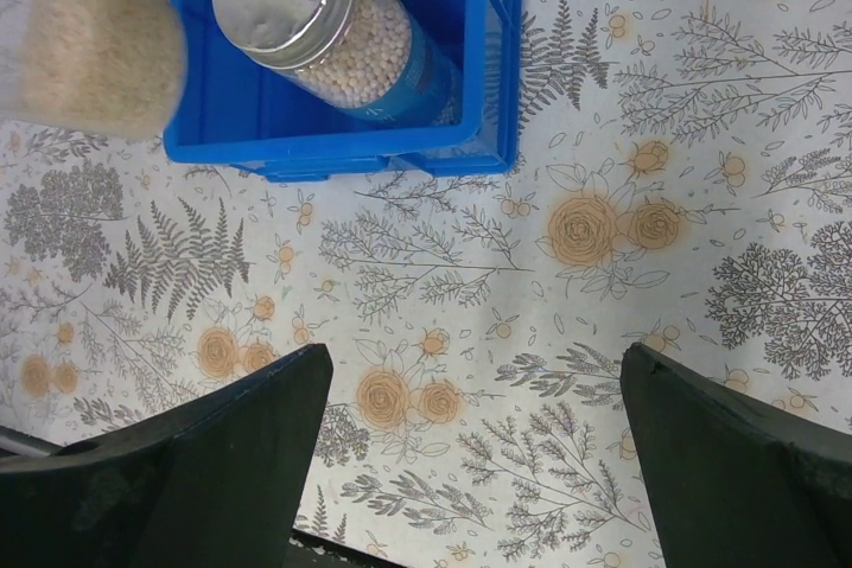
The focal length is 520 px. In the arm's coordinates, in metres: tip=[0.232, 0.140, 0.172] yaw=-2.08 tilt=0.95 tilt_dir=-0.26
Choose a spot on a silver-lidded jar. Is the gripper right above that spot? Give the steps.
Silver-lidded jar: pixel (347, 46)
Going straight down, the gripper lands at: (569, 328)
Gap right in the image ≈ -0.072 m
Gap up in the image ≈ 0.126 m
Image right, in the arm's axes = (cos(yaw), sin(yaw)) = (cos(-2.08), sin(-2.08)) = (-0.487, -0.873)
Image up, in the arm's axes = (-sin(yaw), cos(yaw)) = (0.873, -0.487)
Move = gap right · image right + gap up · image up = -0.072 · (-0.487, -0.873) + 0.126 · (0.873, -0.487) = (0.145, 0.001) m
Target = tip + move = (0.232, 0.140) + (0.145, 0.001) = (0.377, 0.141) m
Distance to move = √(0.145² + 0.001²) = 0.145 m
Lined up (within 0.02 m)? 0.145 ≥ 0.02, so no
